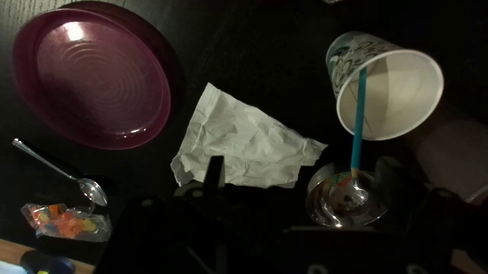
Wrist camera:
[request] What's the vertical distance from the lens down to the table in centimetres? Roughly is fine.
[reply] The camera is at 33 cm.
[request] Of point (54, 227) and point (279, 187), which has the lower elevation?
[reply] It's point (279, 187).
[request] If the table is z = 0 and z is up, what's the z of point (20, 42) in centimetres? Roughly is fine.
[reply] It's 2 cm up.
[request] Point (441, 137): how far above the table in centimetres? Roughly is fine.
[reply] Its height is 9 cm.
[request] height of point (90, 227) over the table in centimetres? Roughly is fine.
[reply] Its height is 2 cm.
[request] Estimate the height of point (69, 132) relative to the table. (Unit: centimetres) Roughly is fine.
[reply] Its height is 2 cm.
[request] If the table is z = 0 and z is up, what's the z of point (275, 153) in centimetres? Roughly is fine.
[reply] Its height is 2 cm.
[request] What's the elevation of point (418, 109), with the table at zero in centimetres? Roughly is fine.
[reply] Its height is 11 cm.
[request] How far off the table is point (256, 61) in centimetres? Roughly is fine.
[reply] It's 0 cm up.
